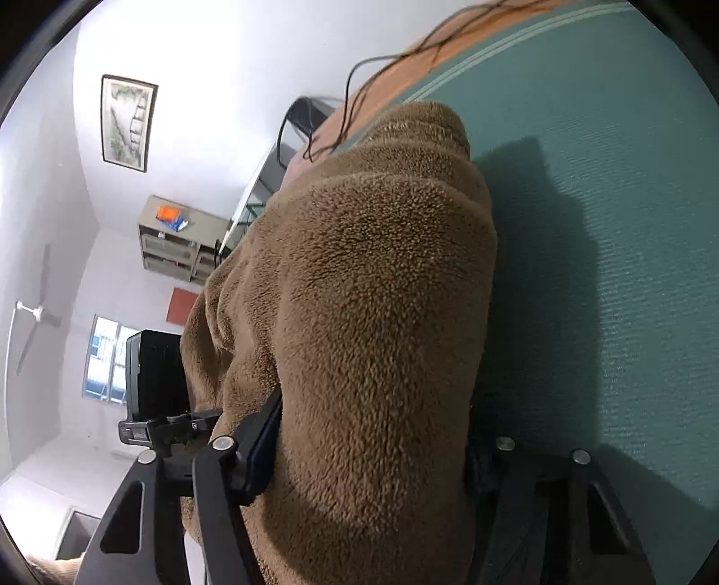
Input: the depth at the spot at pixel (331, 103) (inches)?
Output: 53.2 in
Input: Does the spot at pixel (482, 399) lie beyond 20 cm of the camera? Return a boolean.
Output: false
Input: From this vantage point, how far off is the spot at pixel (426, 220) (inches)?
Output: 2.9 in
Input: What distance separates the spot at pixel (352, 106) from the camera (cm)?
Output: 33.1 cm
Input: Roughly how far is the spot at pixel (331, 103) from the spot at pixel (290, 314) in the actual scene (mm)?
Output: 1838 mm
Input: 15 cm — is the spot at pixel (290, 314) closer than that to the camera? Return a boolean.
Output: true
